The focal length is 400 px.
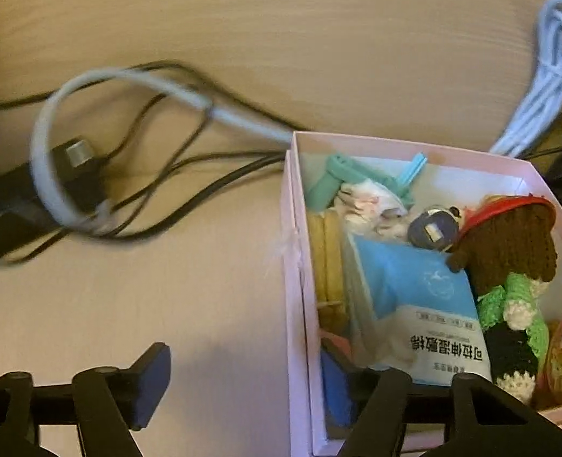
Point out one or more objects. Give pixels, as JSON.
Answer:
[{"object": "blue packet", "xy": [415, 306]}]

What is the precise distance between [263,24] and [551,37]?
23.2cm

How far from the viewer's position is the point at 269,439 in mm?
176

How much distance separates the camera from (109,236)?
0.261 meters

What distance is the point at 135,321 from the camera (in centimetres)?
21.6

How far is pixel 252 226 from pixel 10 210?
0.168 meters

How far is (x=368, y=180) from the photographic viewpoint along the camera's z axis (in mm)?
259

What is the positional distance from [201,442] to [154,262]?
0.395ft

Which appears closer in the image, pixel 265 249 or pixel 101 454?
pixel 101 454

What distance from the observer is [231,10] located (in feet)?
0.774

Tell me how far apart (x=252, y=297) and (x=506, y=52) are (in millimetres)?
281

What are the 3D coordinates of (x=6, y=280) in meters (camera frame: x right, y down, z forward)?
(-0.183, 0.033, 0.223)

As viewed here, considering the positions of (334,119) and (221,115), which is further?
(334,119)

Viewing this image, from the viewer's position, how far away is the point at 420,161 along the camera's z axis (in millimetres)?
267

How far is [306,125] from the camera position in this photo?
30.3 cm

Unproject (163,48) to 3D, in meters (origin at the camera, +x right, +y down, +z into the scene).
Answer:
(-0.076, -0.122, 0.245)

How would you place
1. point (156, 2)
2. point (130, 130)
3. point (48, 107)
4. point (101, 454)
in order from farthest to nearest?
point (130, 130), point (156, 2), point (48, 107), point (101, 454)

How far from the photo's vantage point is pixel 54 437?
0.154 m
